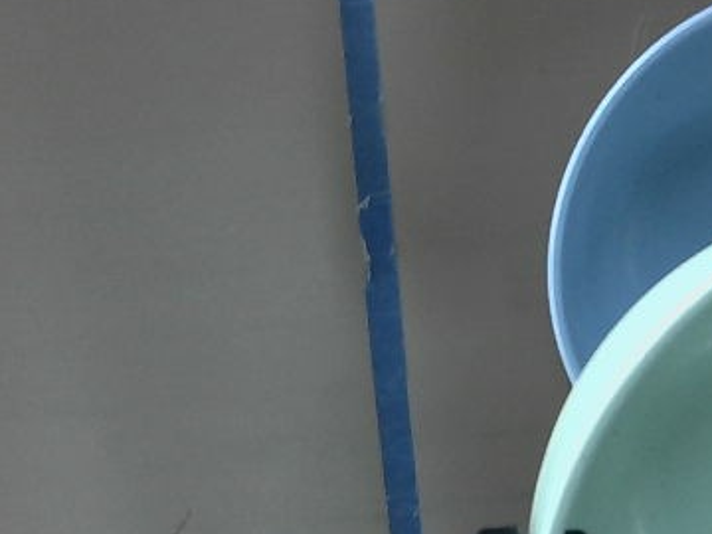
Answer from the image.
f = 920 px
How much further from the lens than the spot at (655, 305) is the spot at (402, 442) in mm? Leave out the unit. 134
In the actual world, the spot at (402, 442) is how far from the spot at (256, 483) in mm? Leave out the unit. 47
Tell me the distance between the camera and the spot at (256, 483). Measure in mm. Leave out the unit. 287
